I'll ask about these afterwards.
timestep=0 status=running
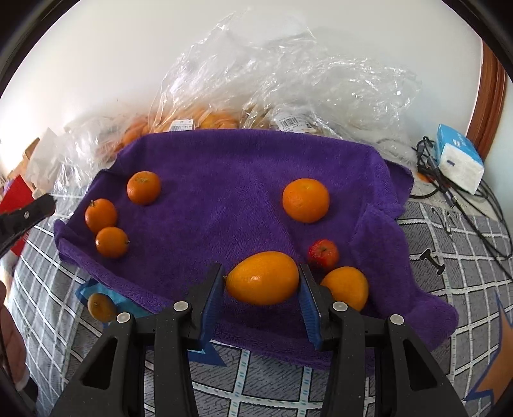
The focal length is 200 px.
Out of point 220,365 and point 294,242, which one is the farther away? The more distant is point 294,242.
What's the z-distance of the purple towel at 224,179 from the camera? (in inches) Maybe 8.4 inches.
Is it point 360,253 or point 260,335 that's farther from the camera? Point 360,253 lies farther out.
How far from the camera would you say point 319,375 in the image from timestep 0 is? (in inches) 3.7 inches or so.
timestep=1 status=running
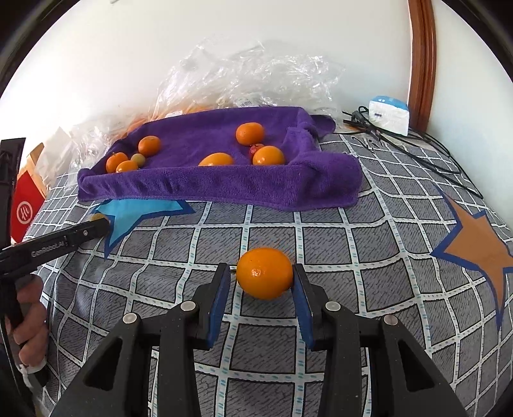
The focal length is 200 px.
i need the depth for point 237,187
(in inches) Somewhere near 7.1 inches.
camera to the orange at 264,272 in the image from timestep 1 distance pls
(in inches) About 4.0 inches from the camera.
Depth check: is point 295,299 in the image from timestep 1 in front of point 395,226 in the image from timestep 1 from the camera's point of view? yes
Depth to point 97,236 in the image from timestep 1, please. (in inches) Point 97,236 in the image from timestep 1 sits about 6.2 inches away.
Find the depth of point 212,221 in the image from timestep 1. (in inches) 6.9 inches or so.
